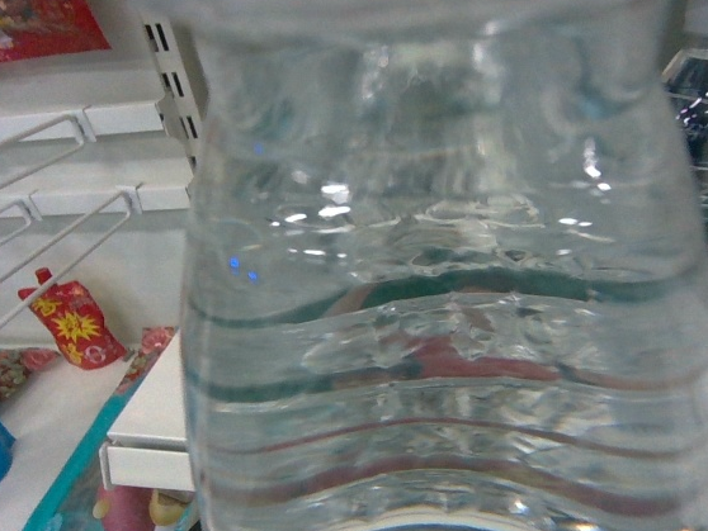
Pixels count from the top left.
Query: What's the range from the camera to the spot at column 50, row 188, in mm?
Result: 656
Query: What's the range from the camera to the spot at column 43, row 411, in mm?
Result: 722
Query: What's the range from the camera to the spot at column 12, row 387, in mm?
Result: 738
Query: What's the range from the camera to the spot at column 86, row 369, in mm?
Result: 780
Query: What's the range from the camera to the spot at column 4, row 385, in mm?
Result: 729
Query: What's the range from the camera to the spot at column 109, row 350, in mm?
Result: 773
